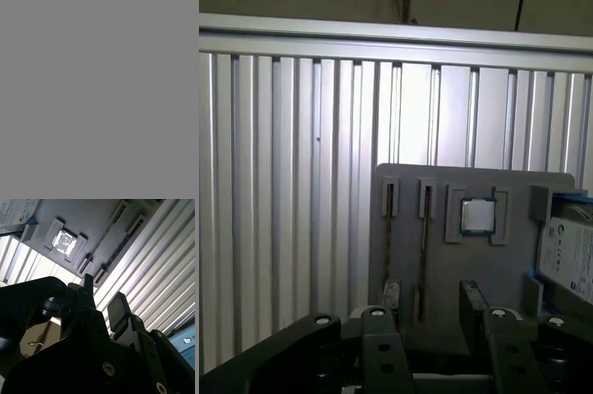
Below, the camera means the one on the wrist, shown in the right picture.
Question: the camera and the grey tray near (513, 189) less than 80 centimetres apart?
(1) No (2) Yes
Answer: (2)

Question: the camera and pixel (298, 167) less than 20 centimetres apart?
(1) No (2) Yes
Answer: (1)

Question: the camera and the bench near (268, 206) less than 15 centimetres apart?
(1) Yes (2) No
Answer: (2)

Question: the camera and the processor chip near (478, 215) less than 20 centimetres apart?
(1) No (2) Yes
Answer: (1)

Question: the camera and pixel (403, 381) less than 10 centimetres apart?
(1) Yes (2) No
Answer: (1)

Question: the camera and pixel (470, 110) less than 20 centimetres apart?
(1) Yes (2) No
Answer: (2)

